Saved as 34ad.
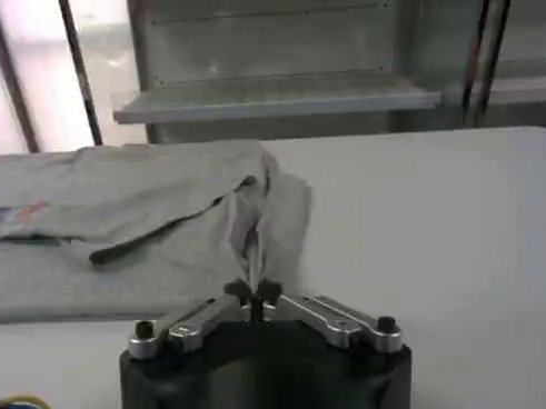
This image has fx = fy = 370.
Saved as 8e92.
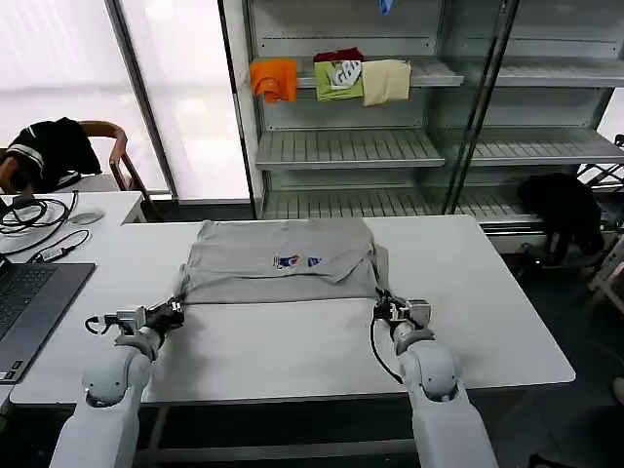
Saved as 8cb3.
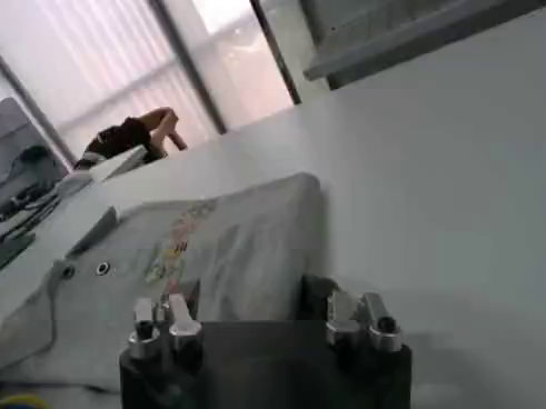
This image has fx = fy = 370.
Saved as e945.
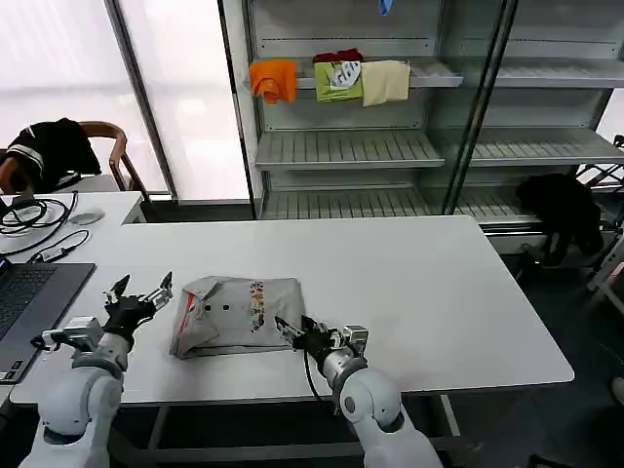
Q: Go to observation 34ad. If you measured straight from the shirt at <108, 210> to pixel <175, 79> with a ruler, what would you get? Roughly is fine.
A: 44 inches.
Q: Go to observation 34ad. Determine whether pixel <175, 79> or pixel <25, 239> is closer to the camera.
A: Pixel <25, 239>.
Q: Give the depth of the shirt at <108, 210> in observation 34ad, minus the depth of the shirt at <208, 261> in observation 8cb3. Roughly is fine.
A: 2 inches.
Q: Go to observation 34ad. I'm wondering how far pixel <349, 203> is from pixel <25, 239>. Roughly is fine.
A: 11 inches.
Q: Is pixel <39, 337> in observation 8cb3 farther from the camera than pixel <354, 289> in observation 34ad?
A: Yes.
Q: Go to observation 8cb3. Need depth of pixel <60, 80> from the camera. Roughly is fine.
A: 85 inches.
